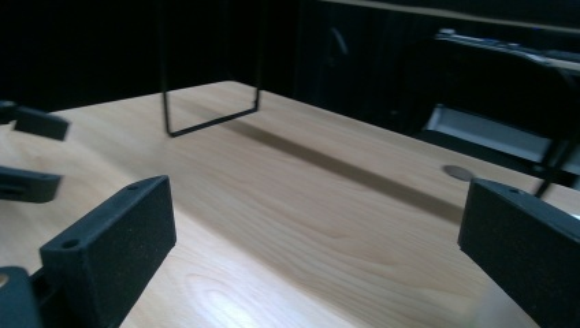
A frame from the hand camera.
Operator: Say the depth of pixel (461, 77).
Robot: The camera is 74.2 centimeters from pixel (461, 77).
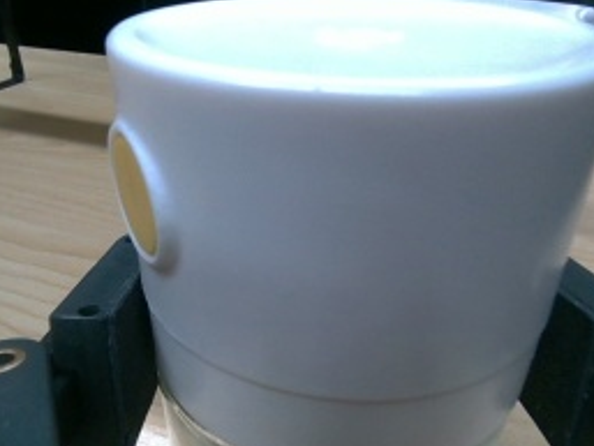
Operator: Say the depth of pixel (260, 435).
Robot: The camera is 6.3 centimeters from pixel (260, 435).
